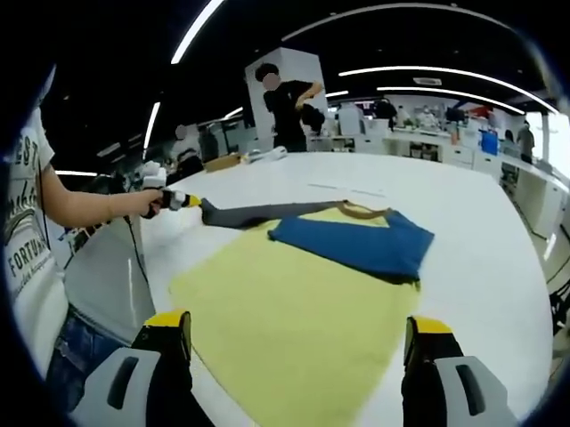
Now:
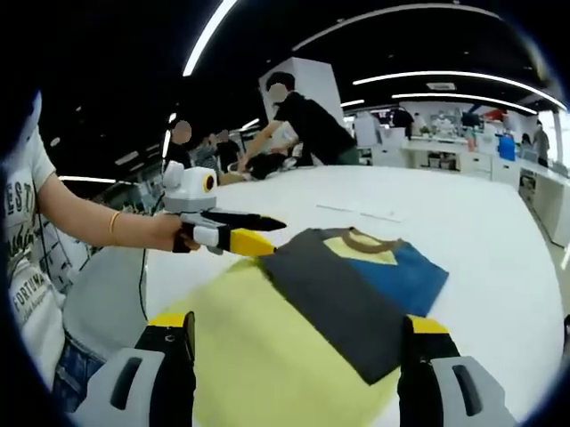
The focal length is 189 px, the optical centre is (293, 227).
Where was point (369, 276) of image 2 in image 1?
[366, 235]
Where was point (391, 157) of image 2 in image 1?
[374, 146]
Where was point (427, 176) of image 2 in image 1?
[412, 163]
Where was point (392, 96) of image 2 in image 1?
[377, 88]
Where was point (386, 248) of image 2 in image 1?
[379, 214]
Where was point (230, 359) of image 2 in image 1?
[249, 315]
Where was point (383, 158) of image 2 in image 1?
[366, 148]
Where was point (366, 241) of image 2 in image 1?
[360, 210]
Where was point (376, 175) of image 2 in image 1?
[363, 160]
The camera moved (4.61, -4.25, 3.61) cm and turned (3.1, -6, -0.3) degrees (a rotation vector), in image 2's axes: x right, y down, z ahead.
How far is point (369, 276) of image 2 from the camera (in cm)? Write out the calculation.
Same point in image 1: (366, 235)
Lens distortion: too large to triangulate
Depth ≈ 27.0 cm
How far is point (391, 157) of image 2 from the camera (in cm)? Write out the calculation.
Same point in image 1: (374, 146)
Lens distortion: too large to triangulate
Depth ≈ 206.1 cm
